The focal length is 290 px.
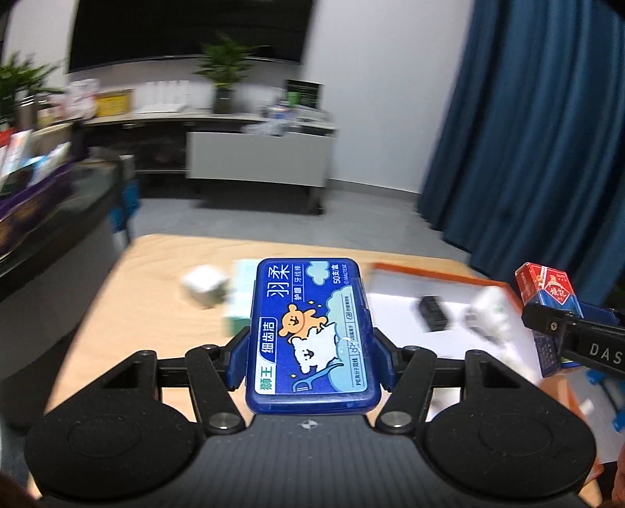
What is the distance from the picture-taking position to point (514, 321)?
0.35 metres

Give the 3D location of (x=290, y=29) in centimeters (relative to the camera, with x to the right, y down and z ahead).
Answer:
(-11.6, -124.5, 113.5)

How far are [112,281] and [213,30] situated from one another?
1.46 metres

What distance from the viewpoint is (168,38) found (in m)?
1.02

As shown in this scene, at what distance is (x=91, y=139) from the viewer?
40.05 inches

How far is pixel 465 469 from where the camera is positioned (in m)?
0.04

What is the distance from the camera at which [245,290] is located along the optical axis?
312mm

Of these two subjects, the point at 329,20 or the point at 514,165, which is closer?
the point at 514,165

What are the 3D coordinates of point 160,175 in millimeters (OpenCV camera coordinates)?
(-880, -541, 1470)

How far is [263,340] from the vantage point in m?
0.13

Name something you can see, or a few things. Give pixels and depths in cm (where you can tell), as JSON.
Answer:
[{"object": "black block", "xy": [434, 313], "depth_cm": 35.2}, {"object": "small white cube charger", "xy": [205, 285], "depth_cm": 31.2}, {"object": "wooden table", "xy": [156, 281], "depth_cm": 33.7}, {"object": "blue floss-pick case", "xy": [313, 336], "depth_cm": 13.5}, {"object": "purple basket", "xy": [24, 203]}, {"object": "white plug", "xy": [488, 313], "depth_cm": 33.9}]

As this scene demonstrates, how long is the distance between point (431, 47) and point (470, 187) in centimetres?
91.0

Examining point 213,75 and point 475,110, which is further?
point 475,110

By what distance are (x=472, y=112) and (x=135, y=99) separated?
184.6cm

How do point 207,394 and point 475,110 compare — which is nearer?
point 207,394

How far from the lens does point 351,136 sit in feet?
5.32

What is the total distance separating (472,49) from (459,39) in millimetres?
195

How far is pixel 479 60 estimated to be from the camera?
1092 mm
